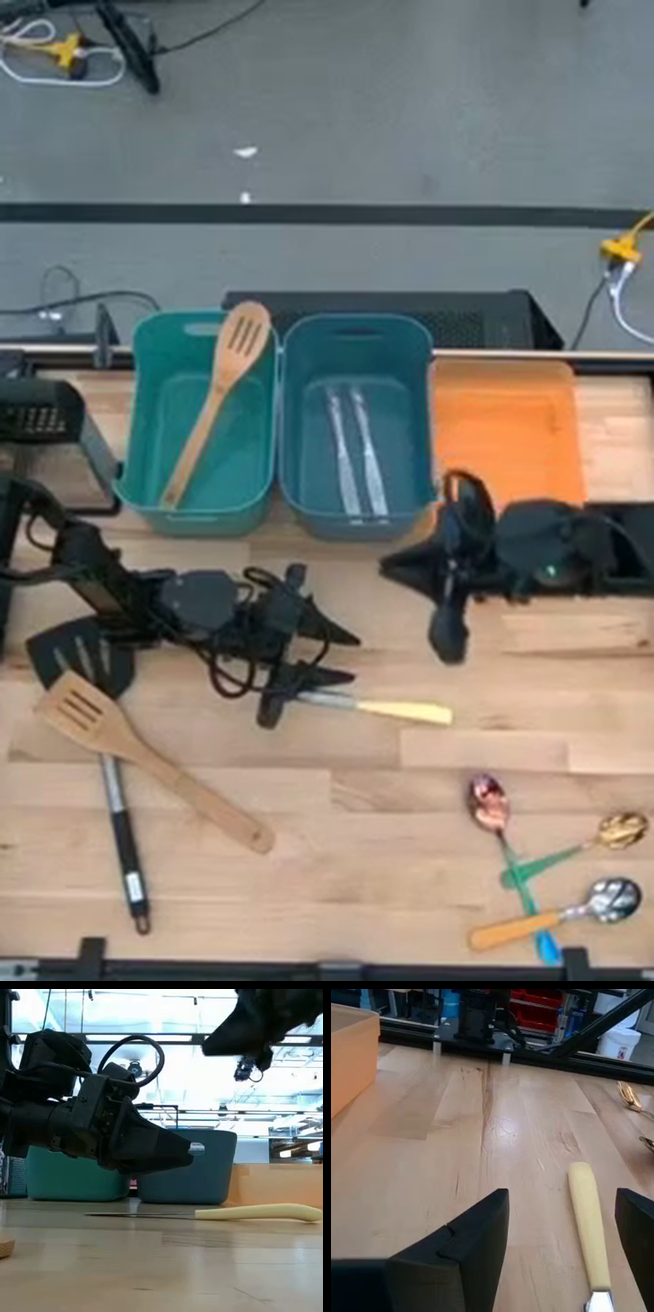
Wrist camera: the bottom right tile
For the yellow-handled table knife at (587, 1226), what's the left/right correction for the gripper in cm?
Right 2.1 centimeters
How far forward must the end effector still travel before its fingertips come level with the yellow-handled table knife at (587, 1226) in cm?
5.7 centimeters
